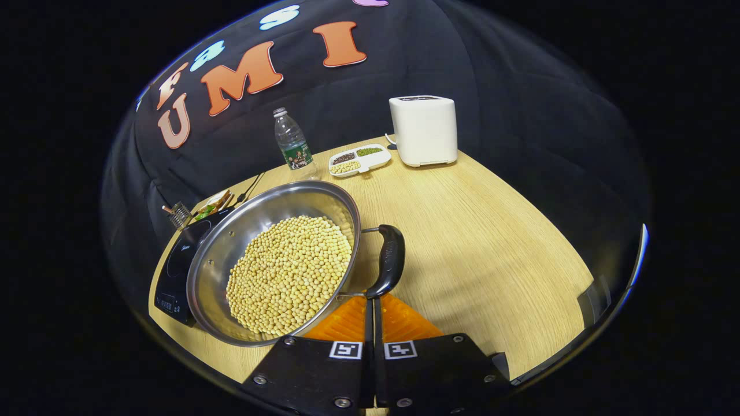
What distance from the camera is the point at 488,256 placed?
17.3 centimetres

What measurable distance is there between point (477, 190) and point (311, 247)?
275 millimetres

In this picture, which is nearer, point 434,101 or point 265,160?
point 434,101

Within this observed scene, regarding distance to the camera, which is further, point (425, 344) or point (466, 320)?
point (466, 320)

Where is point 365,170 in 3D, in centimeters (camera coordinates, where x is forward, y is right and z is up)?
(36.8, -1.2, 9.8)

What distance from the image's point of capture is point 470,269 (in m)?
0.169

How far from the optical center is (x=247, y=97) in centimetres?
44.0

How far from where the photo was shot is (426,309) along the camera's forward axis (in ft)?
0.487

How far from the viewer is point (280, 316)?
0.157 metres

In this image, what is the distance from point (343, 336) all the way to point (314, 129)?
0.705 meters

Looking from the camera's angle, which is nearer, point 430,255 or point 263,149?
point 430,255

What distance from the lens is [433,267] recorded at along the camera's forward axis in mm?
185

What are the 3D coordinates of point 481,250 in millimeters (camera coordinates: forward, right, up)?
(183, 129, -50)

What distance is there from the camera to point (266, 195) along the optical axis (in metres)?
0.279

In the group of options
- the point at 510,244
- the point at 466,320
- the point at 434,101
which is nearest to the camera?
the point at 466,320

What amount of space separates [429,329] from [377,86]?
738mm

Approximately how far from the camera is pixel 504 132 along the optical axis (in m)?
0.517

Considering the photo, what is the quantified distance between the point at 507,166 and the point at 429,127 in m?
0.552

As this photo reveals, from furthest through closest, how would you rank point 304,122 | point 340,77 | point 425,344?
point 304,122 > point 340,77 > point 425,344

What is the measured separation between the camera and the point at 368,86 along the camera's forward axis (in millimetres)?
519

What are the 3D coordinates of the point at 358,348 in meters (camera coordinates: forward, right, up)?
(0.061, -0.006, -0.068)

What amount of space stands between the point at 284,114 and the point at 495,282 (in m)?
0.468

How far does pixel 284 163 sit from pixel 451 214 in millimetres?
668
